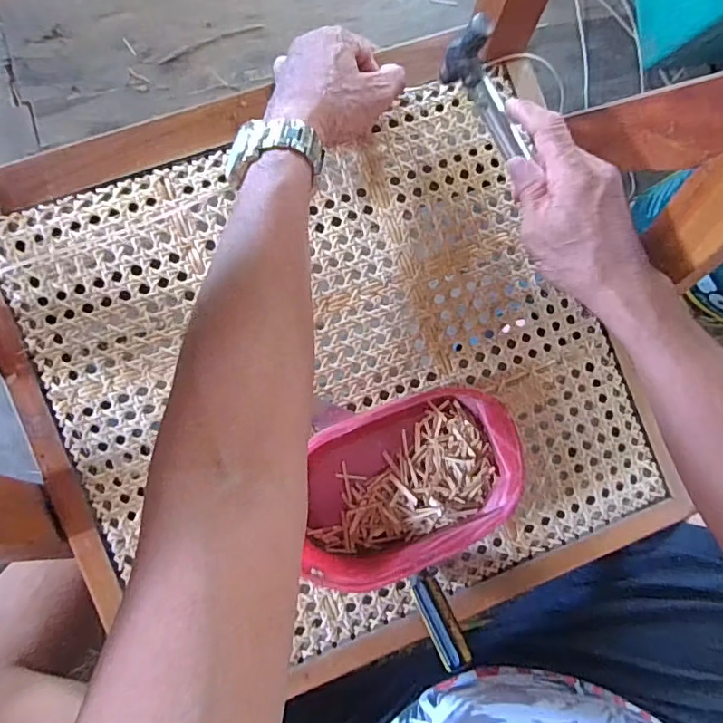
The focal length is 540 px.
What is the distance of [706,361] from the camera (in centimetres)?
35.2

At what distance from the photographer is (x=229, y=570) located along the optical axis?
232 mm

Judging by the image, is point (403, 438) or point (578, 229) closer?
point (578, 229)

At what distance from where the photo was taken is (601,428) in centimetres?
48.0

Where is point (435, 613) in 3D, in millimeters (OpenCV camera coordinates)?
(57, 195, 416)

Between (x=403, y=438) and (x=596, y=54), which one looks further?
(x=596, y=54)

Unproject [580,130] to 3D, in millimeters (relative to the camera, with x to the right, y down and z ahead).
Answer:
(180, -190, 445)

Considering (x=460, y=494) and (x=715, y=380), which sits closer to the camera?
(x=715, y=380)

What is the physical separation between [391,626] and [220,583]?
0.277 meters

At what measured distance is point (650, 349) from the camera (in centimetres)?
36.0

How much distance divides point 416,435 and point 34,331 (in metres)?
0.314

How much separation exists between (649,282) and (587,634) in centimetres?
34.0

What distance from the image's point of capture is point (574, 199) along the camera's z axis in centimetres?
36.6

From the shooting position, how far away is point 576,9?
972mm

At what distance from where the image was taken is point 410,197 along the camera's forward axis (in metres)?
0.464

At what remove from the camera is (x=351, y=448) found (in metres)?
0.447

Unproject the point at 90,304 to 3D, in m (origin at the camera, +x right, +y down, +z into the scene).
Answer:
(-0.214, -0.045, 0.426)

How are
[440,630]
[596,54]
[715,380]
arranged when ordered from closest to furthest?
[715,380]
[440,630]
[596,54]

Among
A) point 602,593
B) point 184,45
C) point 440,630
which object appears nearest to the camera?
point 440,630

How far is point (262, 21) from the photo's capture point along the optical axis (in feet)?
2.980

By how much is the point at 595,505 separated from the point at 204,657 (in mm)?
382

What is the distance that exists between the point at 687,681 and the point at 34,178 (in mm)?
691

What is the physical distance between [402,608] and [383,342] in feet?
0.740
